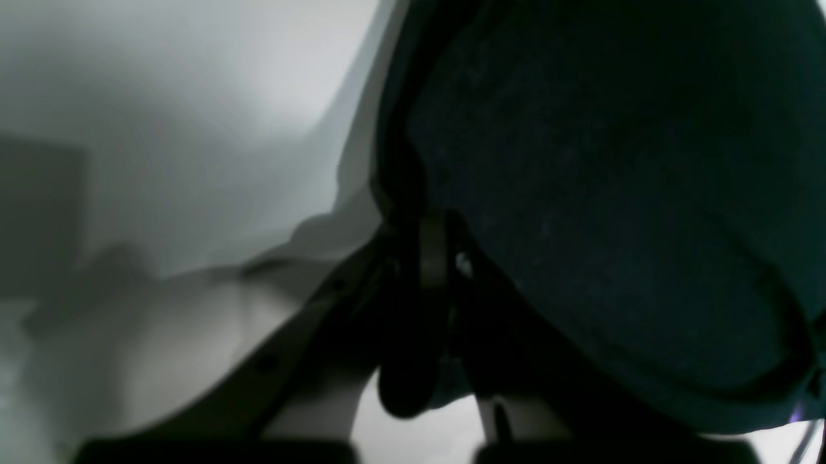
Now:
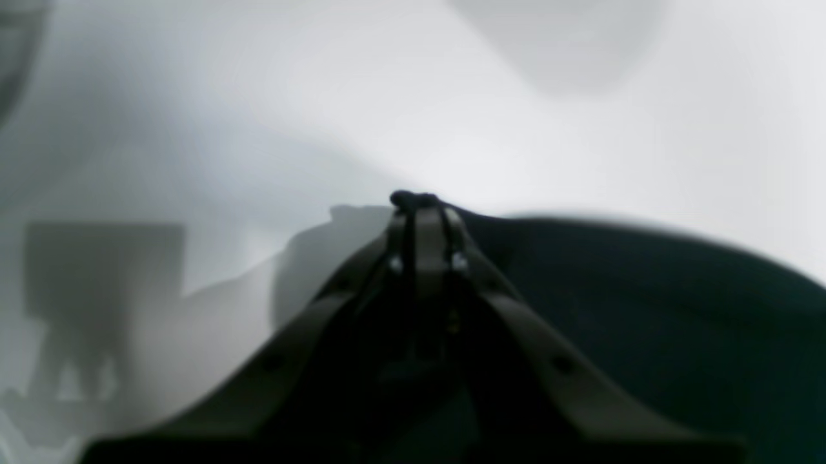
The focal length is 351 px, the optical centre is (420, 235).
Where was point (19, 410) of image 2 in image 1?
out of view
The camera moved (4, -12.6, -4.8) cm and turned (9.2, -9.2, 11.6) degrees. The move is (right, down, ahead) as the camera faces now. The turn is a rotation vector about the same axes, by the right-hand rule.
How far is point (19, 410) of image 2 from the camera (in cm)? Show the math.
In image 1: out of view, so can't triangulate
Depth by eye ~ 12.5 cm
